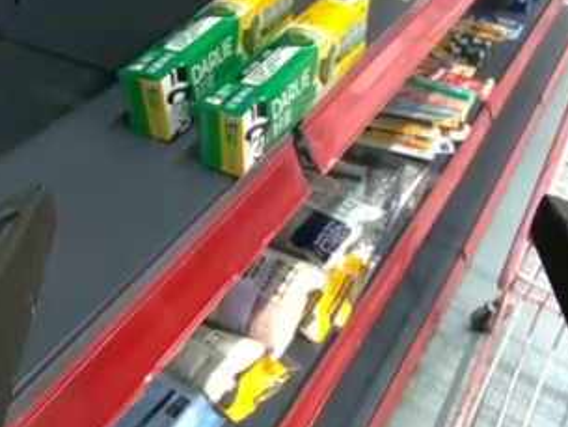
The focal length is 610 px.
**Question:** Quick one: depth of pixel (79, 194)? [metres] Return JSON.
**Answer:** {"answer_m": 0.350}

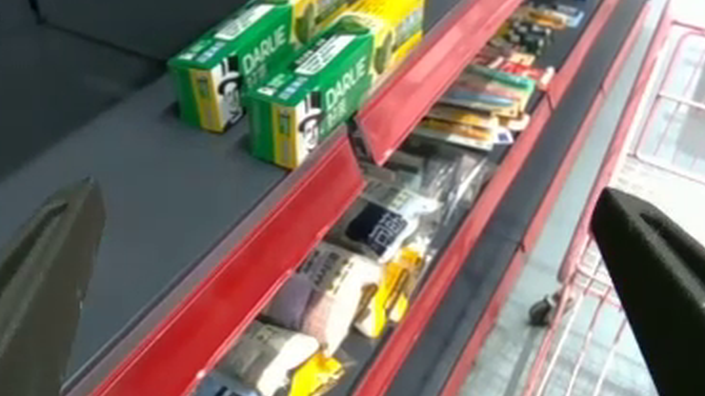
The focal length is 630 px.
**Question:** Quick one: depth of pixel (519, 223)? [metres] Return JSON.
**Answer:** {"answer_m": 1.535}

